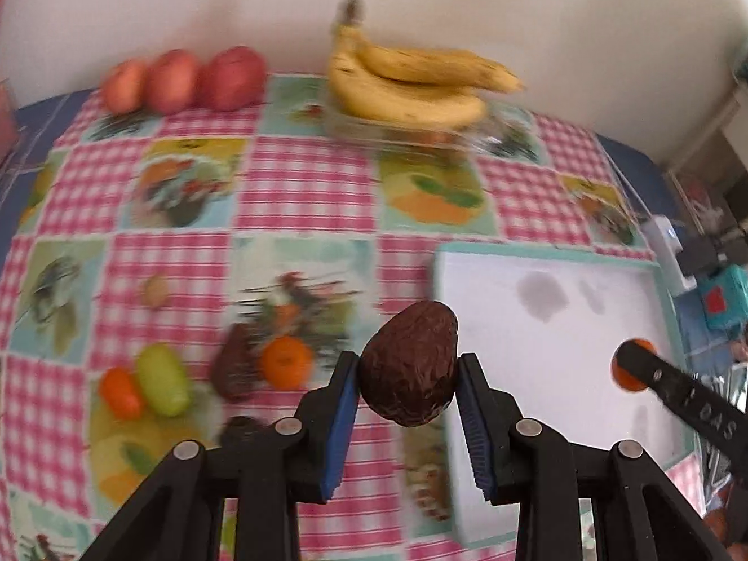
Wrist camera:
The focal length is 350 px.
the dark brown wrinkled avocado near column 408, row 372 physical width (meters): 0.033
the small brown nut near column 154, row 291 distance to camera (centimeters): 20.9
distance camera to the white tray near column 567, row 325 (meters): 0.299
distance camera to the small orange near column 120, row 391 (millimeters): 160
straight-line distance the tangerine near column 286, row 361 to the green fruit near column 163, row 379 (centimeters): 8.6
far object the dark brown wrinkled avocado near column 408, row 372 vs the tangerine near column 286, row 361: tangerine
